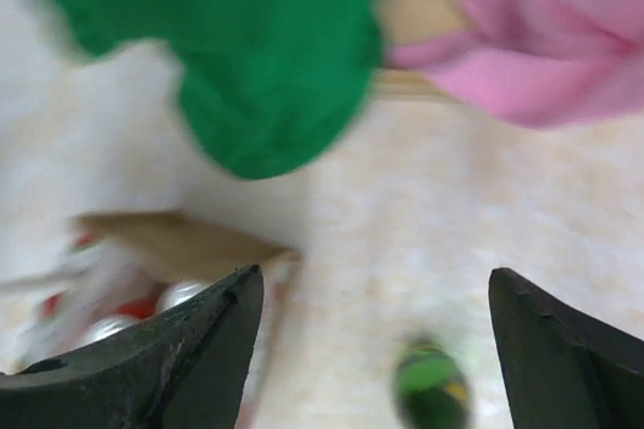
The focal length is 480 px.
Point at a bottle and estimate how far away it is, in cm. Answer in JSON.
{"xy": [432, 404], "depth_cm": 35.2}
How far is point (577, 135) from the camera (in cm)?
48.5
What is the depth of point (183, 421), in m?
0.09
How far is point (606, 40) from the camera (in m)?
0.38
